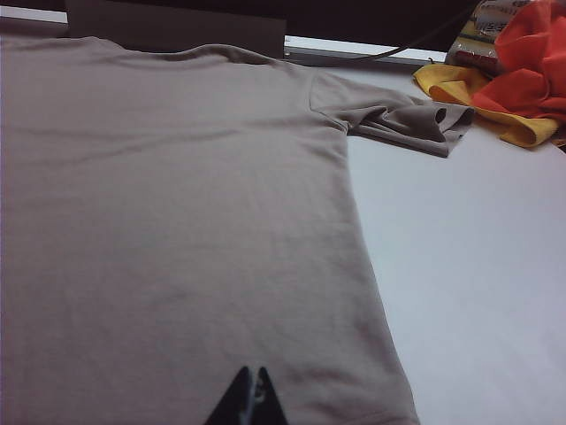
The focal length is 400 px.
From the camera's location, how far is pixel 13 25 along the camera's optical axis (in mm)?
677

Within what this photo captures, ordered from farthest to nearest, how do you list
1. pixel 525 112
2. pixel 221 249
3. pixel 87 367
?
pixel 525 112, pixel 221 249, pixel 87 367

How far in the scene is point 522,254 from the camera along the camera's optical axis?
0.339 meters

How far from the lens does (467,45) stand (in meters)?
0.615

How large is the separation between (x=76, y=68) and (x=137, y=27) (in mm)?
179

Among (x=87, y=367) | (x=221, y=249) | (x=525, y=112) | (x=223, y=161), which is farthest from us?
(x=525, y=112)

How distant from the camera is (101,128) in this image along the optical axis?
1.385 ft

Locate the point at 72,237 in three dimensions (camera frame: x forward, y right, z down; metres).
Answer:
(0.296, -0.157, 0.019)

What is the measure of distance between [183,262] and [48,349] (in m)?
0.095

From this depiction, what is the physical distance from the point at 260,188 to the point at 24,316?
203 mm

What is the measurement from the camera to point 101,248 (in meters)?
0.290

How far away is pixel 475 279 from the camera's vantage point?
1.012 feet

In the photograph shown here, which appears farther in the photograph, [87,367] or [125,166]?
[125,166]

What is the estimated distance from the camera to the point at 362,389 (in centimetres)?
22.3

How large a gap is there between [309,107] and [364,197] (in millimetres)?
200

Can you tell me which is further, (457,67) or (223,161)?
(457,67)

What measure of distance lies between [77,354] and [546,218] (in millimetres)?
406

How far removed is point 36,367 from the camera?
21.7 cm

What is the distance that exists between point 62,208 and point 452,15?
702 mm

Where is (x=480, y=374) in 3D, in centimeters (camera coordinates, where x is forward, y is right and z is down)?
(24.3, 11.6, 9.8)

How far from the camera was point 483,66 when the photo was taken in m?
0.594

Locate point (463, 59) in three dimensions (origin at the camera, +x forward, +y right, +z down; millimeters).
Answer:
(621, 270, -232)
